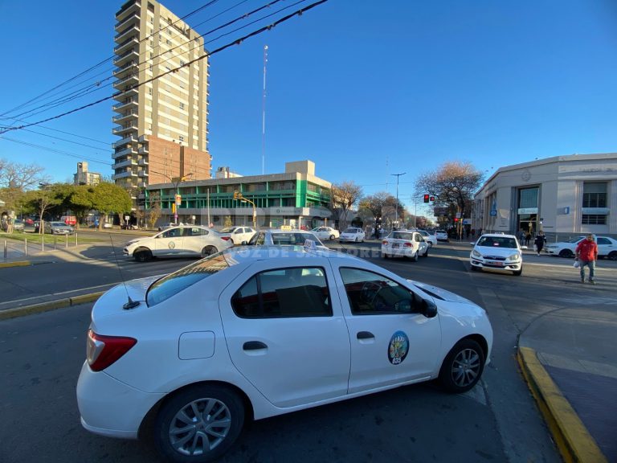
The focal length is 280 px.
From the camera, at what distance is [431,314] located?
110 inches

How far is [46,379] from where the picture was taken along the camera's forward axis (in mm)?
3250

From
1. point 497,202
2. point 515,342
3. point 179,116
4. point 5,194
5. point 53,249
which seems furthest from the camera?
point 179,116

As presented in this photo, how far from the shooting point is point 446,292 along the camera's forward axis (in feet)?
12.3

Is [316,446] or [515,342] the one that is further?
[515,342]

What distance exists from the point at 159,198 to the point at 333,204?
4064 cm

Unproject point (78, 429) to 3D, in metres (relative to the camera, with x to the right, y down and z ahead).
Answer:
(-2.03, 1.74, 2.49)

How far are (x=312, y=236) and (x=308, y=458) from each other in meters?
8.64

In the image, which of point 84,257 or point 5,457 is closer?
point 5,457

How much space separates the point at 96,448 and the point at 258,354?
5.07 feet

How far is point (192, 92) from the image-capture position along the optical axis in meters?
75.2

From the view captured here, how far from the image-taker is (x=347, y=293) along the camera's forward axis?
264cm

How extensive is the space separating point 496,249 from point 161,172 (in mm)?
69719

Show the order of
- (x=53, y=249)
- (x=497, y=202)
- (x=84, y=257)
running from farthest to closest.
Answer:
(x=497, y=202) → (x=53, y=249) → (x=84, y=257)

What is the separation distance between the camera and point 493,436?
2.53 metres

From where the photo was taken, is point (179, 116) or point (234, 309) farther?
point (179, 116)

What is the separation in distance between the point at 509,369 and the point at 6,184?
37920mm

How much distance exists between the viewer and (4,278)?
8.86m

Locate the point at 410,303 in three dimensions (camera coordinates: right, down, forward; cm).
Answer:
(104, 74, 290)

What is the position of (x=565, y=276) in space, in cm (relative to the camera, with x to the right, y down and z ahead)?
(1079, 187, 1190)

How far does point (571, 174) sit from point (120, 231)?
6430cm

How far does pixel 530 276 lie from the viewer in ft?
37.8

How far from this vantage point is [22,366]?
11.6ft
